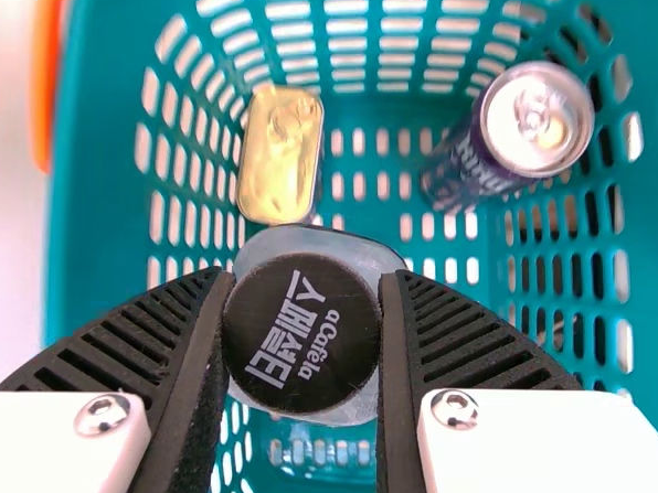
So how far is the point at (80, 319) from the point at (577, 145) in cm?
about 23 cm

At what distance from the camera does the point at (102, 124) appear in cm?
about 18 cm

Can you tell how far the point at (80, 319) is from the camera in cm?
about 16 cm

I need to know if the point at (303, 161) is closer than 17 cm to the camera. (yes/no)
no

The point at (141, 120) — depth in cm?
about 21 cm

